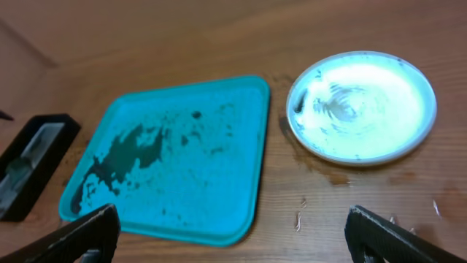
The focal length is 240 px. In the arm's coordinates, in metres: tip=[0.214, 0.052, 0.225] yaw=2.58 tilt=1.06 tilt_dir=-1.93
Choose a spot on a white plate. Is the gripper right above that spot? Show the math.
White plate: pixel (362, 99)
Spot straight below the gripper: below the picture
Error right in the picture ≈ 0.126 m
Error up in the picture ≈ 0.214 m
Picture right, in the arm's axes = (cos(yaw), sin(yaw)) = (cos(2.58), sin(2.58)) = (-0.846, 0.533)
Picture up, in the arm's axes = (-sin(yaw), cos(yaw)) = (-0.533, -0.846)
Move = error right * picture right + error up * picture up = 0.126 * (-0.846, 0.533) + 0.214 * (-0.533, -0.846) = (-0.221, -0.114) m
Goal = tip + move = (0.214, 0.052) + (-0.221, -0.114) = (-0.007, -0.062) m
Distance to move = sqrt((-0.221)^2 + (-0.114)^2) = 0.249 m
Lined up (within 0.02 m)? 0.249 >= 0.02, so no
